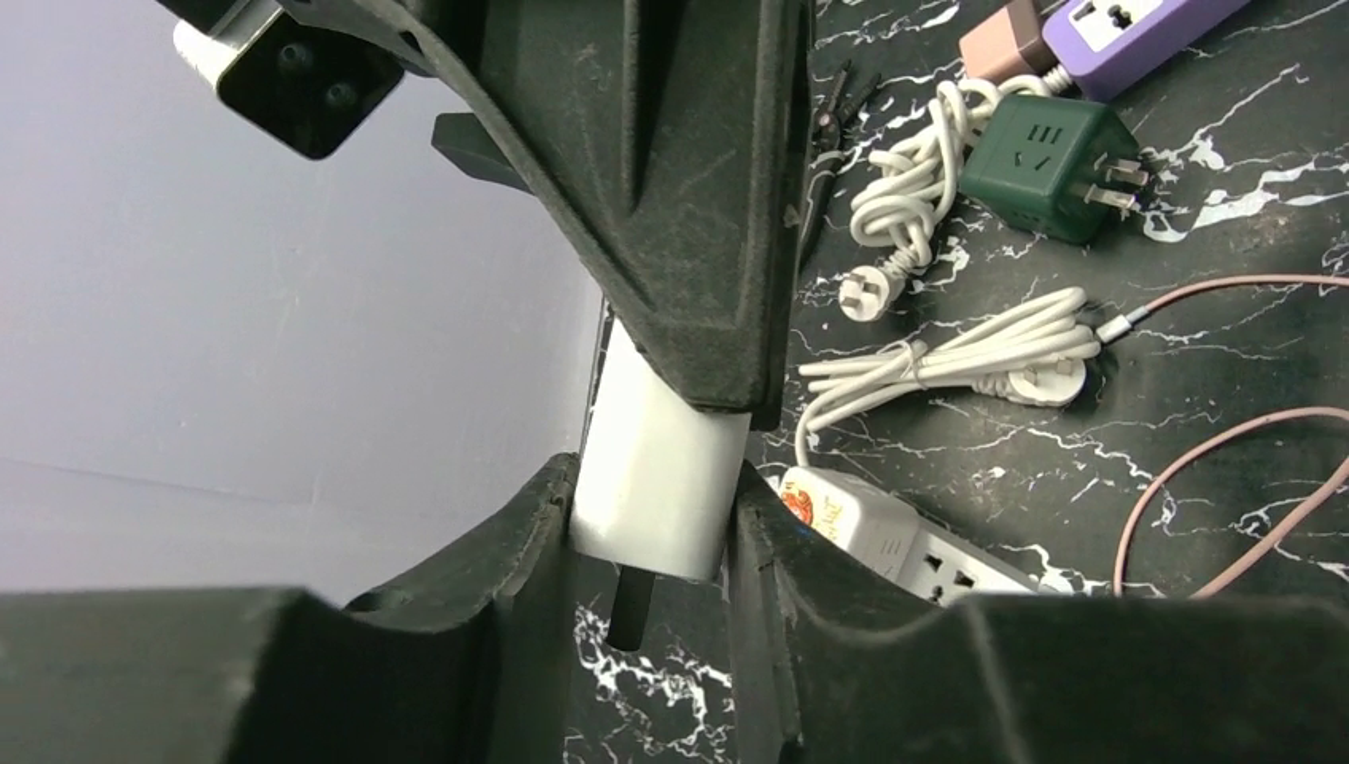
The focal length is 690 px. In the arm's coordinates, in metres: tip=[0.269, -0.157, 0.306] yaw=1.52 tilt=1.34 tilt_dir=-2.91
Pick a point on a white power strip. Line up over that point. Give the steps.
White power strip: pixel (920, 557)
Spot straight below the gripper: (1106, 555)
Error right in the image ~ -0.082 m
Error up in the image ~ 0.003 m
Image right, in the arm's axes = (cos(yaw), sin(yaw)) = (cos(1.52), sin(1.52)) = (0.051, 0.999)
Image up, in the arm's axes = (-sin(yaw), cos(yaw)) = (-0.999, 0.051)
Move = error right * image right + error up * image up = -0.082 * (0.051, 0.999) + 0.003 * (-0.999, 0.051) = (-0.007, -0.082) m
Target = tip + move = (0.269, -0.157) + (-0.007, -0.082) = (0.262, -0.239) m
Length of the move = sqrt((-0.007)**2 + (-0.082)**2) = 0.082 m
Lined up already (within 0.02 m)? 0.082 >= 0.02, so no
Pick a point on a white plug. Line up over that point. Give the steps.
White plug: pixel (864, 290)
Spot straight below the gripper: (1106, 555)
Error right in the image ~ -0.091 m
Error up in the image ~ 0.164 m
Image right, in the arm's axes = (cos(yaw), sin(yaw)) = (cos(1.52), sin(1.52)) = (0.051, 0.999)
Image up, in the arm's axes = (-sin(yaw), cos(yaw)) = (-0.999, 0.051)
Move = error right * image right + error up * image up = -0.091 * (0.051, 0.999) + 0.164 * (-0.999, 0.051) = (-0.168, -0.083) m
Target = tip + move = (0.269, -0.157) + (-0.168, -0.083) = (0.101, -0.240) m
Length of the move = sqrt((-0.168)**2 + (-0.083)**2) = 0.187 m
Lined up already (within 0.02 m)? 0.187 >= 0.02, so no
